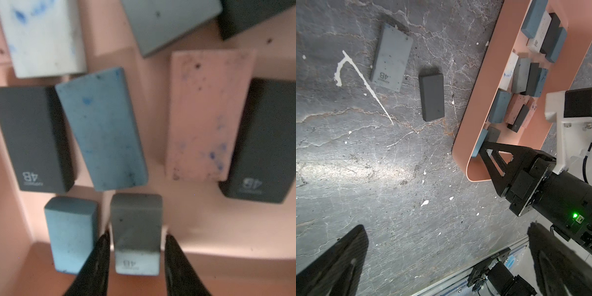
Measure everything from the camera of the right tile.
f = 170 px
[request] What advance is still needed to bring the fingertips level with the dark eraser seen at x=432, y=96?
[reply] The dark eraser seen at x=432, y=96: 11.4 centimetres.
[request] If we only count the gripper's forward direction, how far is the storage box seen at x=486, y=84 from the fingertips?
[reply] 13.7 centimetres in the pointing direction.
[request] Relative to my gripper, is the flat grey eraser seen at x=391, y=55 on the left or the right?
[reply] I'd say left.
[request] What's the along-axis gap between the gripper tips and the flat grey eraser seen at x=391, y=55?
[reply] Something like 9.0 centimetres.
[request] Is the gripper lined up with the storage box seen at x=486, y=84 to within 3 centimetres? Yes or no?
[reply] No
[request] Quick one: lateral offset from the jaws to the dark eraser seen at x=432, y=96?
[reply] Should be 1.7 centimetres to the left.
